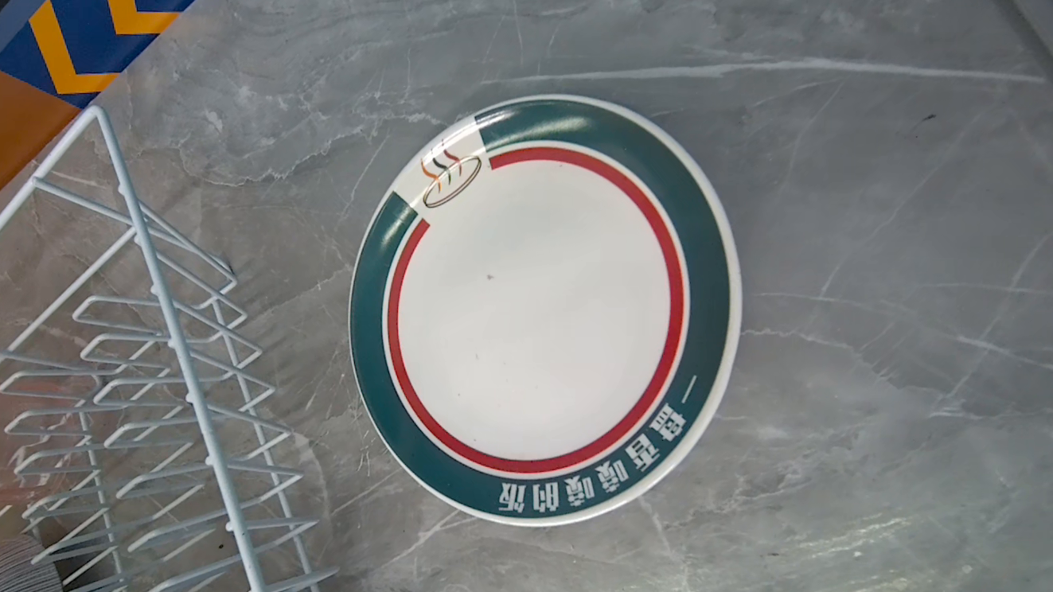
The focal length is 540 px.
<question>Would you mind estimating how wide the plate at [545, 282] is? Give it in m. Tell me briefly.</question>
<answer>The real width of the plate at [545, 282] is roughly 0.182 m.</answer>
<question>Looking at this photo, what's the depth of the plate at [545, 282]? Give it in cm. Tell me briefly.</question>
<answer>The estimated depth of the plate at [545, 282] from the camera is 25.6 cm.</answer>
